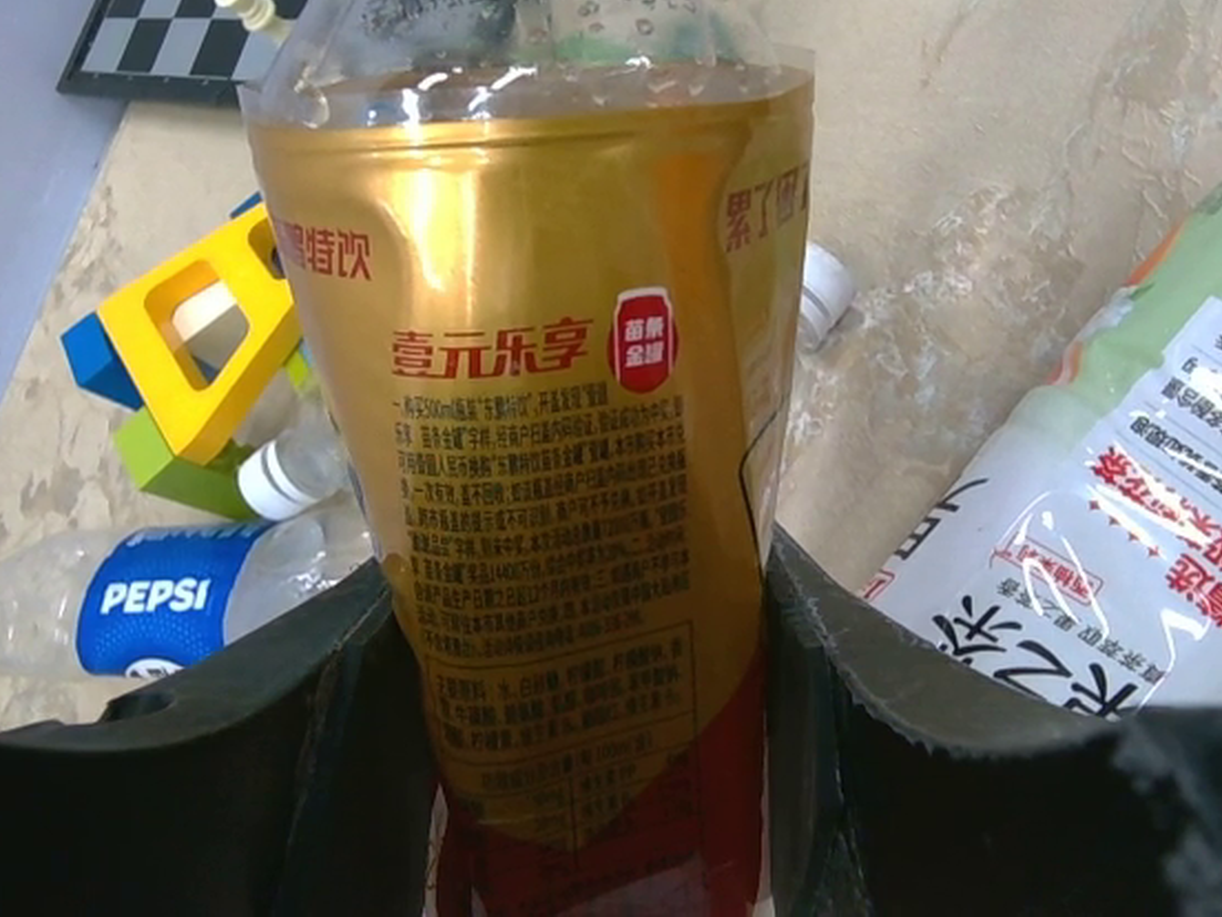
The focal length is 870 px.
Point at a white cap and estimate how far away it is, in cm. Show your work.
Pixel: (829, 291)
Opposite edges: (823, 341), (832, 255)
Size in pixels = √((832 - 823)² + (341 - 255)²) = 86 px
Real size ≈ 2.9 cm
Depth = focal length × real size / size in pixels = 870 × 2.9 / 86 = 29.3 cm
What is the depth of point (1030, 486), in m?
0.200
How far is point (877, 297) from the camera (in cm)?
30.5
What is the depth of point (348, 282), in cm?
7.8
